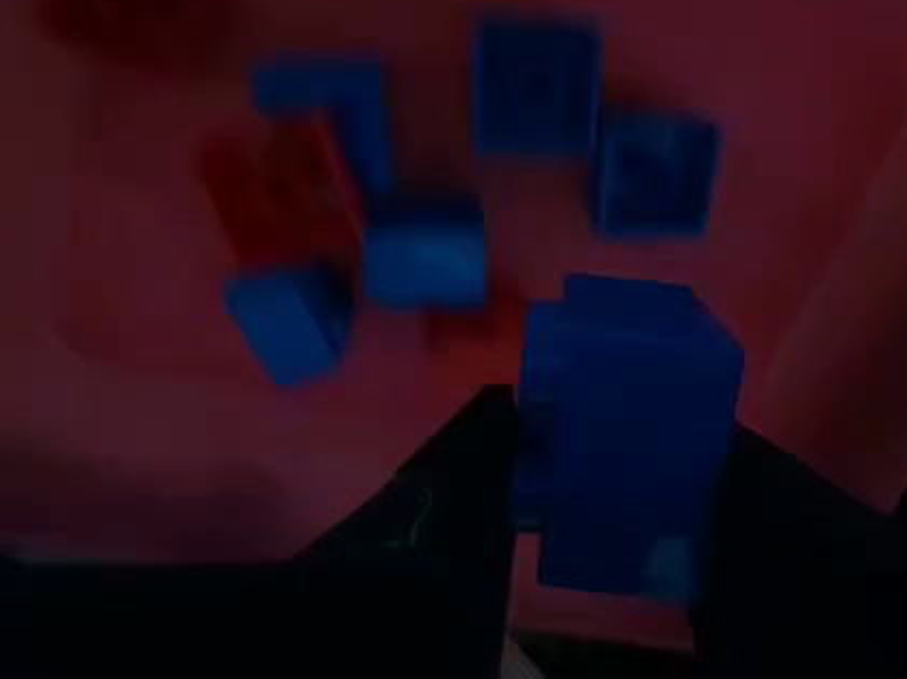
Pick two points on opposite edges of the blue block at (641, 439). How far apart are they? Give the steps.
Physical size ≈ 2.4 cm
Endpoints: (524, 423), (728, 452)
Size in the image = √((728 − 524)² + (452 − 423)²) = 206 px
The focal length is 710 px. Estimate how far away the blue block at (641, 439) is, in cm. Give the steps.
Depth = focal length × physical size ÷ size in the image = 710 × 2.4 ÷ 206 = 8.3 cm
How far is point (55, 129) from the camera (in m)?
0.192
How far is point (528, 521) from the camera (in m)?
0.082
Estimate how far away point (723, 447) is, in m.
0.080
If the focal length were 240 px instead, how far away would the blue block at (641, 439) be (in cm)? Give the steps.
Depth = focal length × physical size ÷ size in the image = 240 × 2.4 ÷ 206 = 2.8 cm
